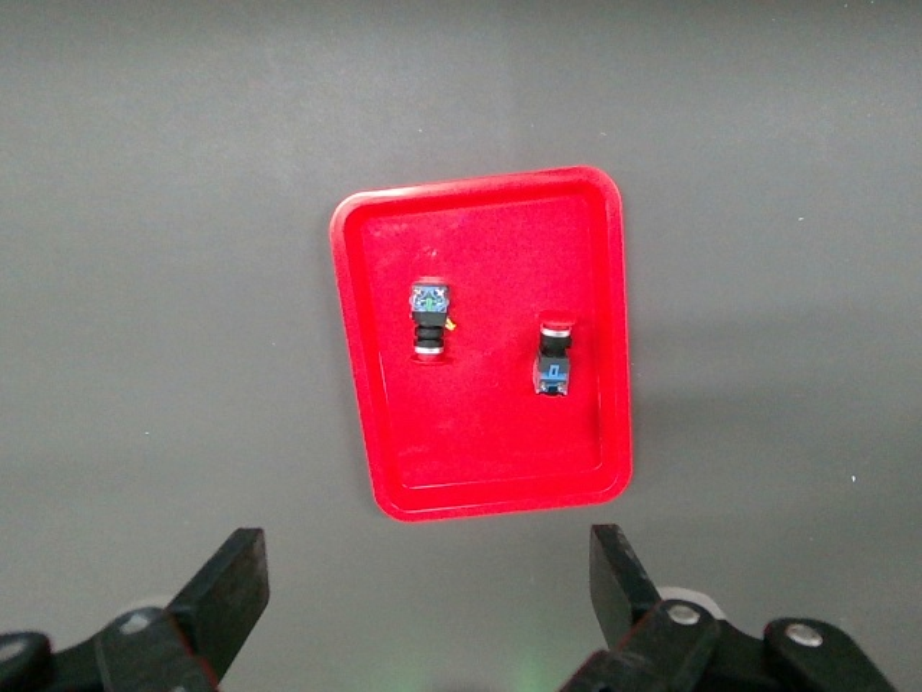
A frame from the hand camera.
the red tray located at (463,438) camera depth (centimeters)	58.7
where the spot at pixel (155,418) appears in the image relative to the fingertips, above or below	above
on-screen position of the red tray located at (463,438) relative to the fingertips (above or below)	above
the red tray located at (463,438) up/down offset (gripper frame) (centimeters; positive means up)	-6.6
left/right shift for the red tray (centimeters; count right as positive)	0.7
